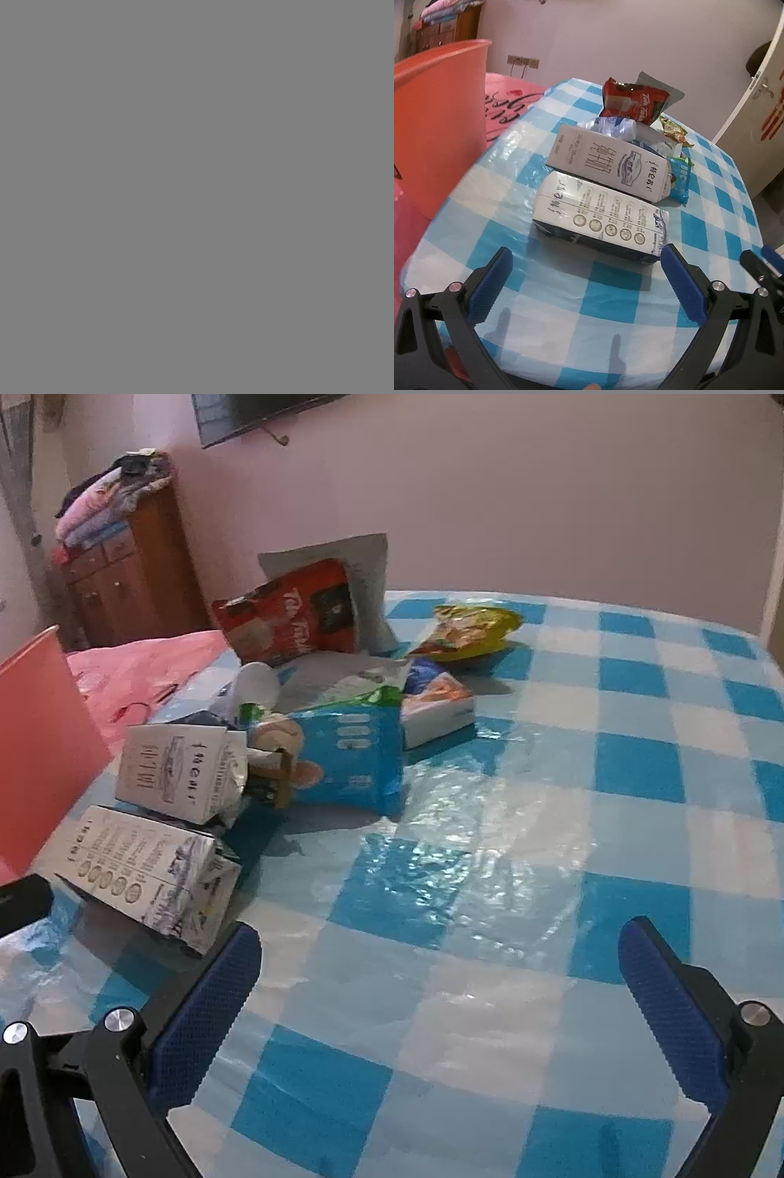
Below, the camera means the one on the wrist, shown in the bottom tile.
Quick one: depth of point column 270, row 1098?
147 mm, roughly.
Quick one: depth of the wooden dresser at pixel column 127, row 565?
1629 mm, roughly.
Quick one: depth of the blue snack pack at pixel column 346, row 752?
251 mm, roughly.
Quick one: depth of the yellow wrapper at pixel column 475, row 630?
356 mm, roughly.
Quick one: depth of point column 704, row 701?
286 mm, roughly.
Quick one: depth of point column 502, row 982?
174 mm, roughly.
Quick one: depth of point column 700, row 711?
The depth is 278 mm.
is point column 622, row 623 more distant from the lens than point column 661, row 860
yep
